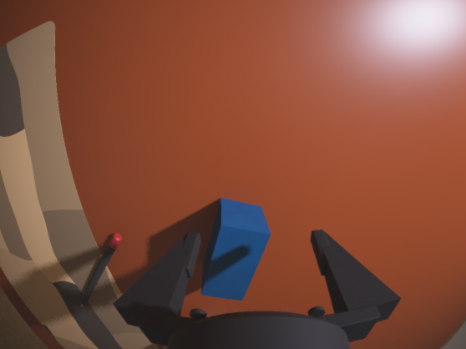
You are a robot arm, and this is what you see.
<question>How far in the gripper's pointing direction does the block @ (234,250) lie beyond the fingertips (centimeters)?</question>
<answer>1.5cm</answer>
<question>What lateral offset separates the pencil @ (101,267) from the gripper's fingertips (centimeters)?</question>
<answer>14.4cm left</answer>
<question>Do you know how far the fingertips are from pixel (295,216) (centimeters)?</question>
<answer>7.4cm</answer>
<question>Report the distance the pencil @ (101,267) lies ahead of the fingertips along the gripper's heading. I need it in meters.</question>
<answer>0.025m</answer>
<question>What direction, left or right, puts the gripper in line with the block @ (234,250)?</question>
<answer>Left</answer>
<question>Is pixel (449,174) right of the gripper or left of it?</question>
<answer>Right</answer>
